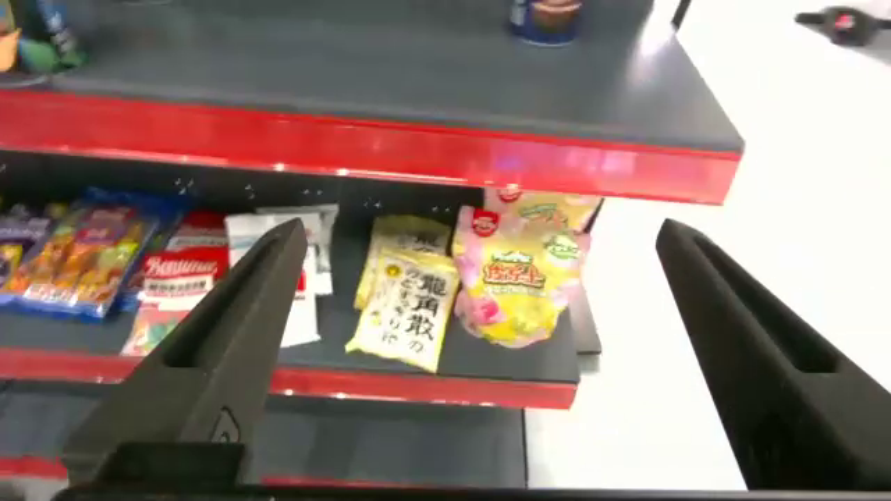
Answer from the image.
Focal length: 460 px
Q1. In the real world, how wide is the yellow packet @ [518, 258]?
A1. about 6.0 inches

